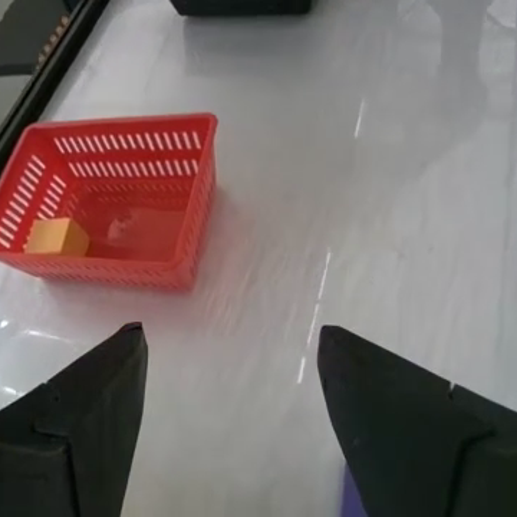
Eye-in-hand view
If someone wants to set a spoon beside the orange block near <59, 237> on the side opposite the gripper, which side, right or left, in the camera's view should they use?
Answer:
left
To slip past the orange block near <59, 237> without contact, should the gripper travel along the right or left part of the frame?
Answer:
right
